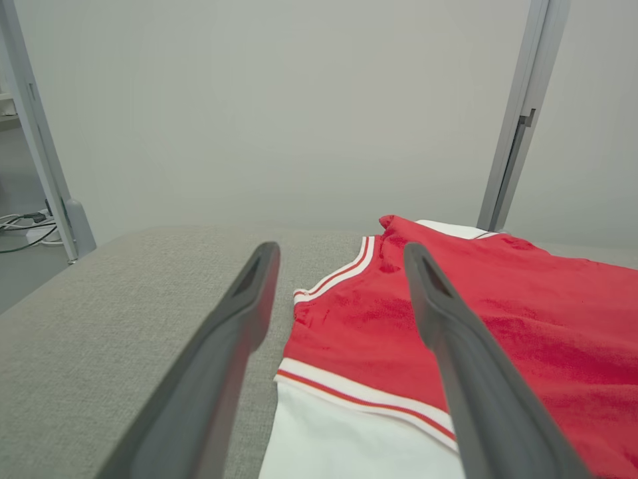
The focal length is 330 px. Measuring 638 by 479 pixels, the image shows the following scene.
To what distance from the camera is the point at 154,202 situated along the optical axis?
31.48 inches

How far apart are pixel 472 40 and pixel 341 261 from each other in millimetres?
476

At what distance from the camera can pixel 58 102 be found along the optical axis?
0.72 m

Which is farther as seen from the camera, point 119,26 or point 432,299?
point 119,26

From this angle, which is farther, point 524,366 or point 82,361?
point 82,361

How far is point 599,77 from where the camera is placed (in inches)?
20.58

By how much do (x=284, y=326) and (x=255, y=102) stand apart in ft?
1.70

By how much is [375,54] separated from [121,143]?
57.2cm

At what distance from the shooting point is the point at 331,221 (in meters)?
0.74

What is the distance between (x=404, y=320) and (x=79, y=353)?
248mm

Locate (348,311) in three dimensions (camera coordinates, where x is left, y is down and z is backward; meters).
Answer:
(-0.024, 0.060, -0.269)

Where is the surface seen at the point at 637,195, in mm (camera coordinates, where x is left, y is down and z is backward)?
(-668, -92, -603)

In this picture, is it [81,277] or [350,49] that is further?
[350,49]

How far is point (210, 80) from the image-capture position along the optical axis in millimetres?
642

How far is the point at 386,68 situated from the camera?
577 millimetres

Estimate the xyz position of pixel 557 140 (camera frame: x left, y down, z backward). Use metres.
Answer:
(-0.468, -0.195, -0.586)

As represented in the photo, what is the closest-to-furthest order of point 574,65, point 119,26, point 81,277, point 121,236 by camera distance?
point 81,277 < point 121,236 < point 574,65 < point 119,26

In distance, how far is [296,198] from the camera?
2.399ft

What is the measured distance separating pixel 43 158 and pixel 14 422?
848 millimetres

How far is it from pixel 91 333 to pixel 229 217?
1.723ft

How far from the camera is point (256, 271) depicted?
0.09 meters

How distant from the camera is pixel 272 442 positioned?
7.50 inches

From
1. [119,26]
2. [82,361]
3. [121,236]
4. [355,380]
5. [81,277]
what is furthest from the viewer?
[119,26]
